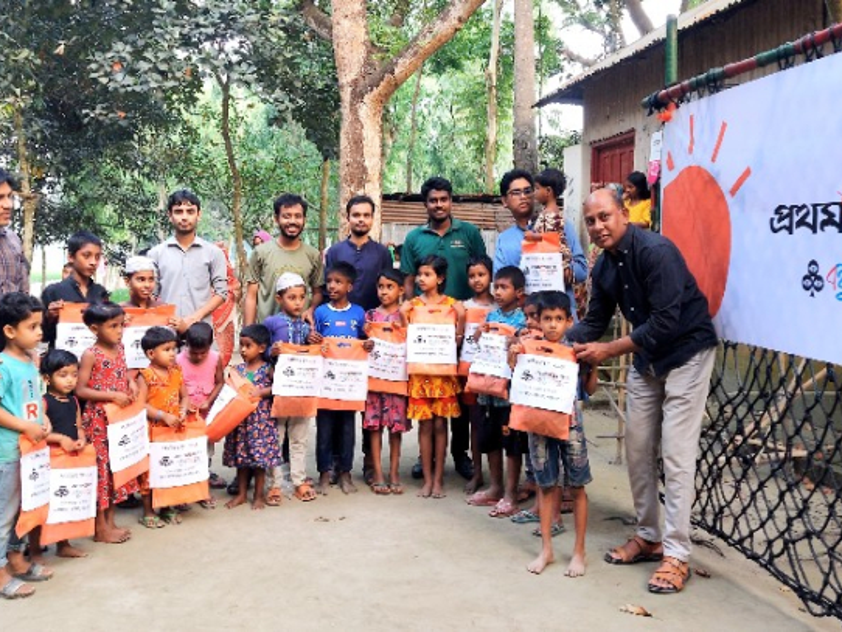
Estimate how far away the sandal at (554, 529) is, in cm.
428.1
